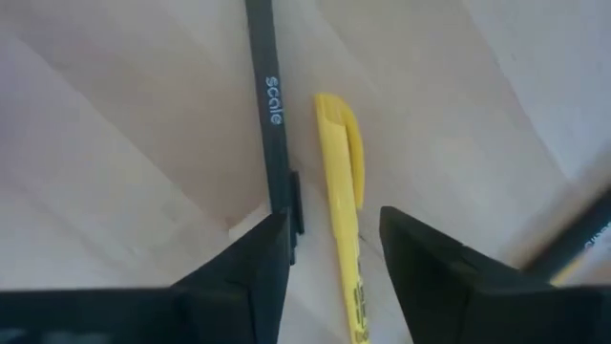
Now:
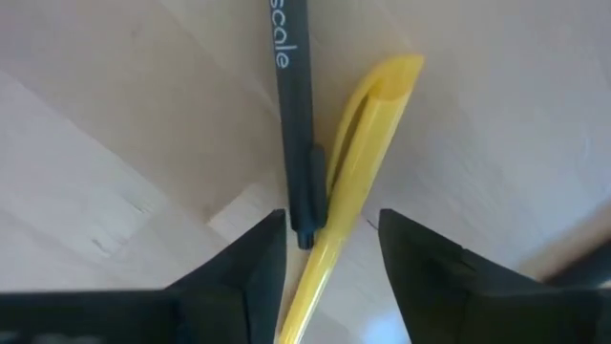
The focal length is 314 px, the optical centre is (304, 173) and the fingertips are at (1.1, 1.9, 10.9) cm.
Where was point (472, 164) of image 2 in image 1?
[431, 184]
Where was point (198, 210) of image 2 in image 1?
[222, 220]
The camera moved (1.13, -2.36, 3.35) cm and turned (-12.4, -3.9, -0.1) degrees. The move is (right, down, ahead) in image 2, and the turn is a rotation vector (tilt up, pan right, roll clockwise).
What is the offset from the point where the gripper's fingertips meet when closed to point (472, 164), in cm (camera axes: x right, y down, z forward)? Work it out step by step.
Match in image 1: (431, 184)
Lens distortion: small
With the camera's turn undone = (431, 184) rotated by (12.4, 3.9, 0.1) degrees = (459, 115)
Parallax in y = 115 - 164 = -49 px
Pixels from centre = 115 - 173 = -58 px
Depth = (focal length · move down - pixels from centre · move ahead) / parallax = (314 · (-2.36) - (-58) · 3.35) / (-49) = (-741.04 - (-194.3)) / (-49) = -546.74 / (-49) = 11.2 cm
Right of the camera = (x - centre x) · depth / focal length = (472 - 304) · 11.2 / 314 = 6.0 cm
Down from the camera = (y - centre y) · depth / focal length = (164 - 173) · 11.2 / 314 = -0.3 cm
Offset = (right, down, depth) - fingertips = (6.0, -0.3, 11.2) - (1.1, 1.9, 10.9) = (4.9, -2.2, 0.3) cm
If I closed now, would that point be between the fingertips? no
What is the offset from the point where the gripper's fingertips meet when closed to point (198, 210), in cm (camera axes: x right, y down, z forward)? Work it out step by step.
Match in image 1: (222, 220)
Lens distortion: small
With the camera's turn undone = (222, 220) rotated by (12.4, 3.9, 0.1) degrees = (245, 151)
Parallax in y = 151 - 210 = -59 px
Pixels from centre = 151 - 173 = -22 px
Depth = (focal length · move down - pixels from centre · move ahead) / parallax = (314 · (-2.36) - (-22) · 3.35) / (-59) = (-741.04 - (-73.7)) / (-59) = -667.34 / (-59) = 11.3 cm
Right of the camera = (x - centre x) · depth / focal length = (198 - 304) · 11.3 / 314 = -3.8 cm
Down from the camera = (y - centre y) · depth / focal length = (210 - 173) · 11.3 / 314 = 1.3 cm
Offset = (right, down, depth) - fingertips = (-3.8, 1.3, 11.3) - (1.1, 1.9, 10.9) = (-4.9, -0.6, 0.4) cm
If I closed now, would that point be between the fingertips? maybe
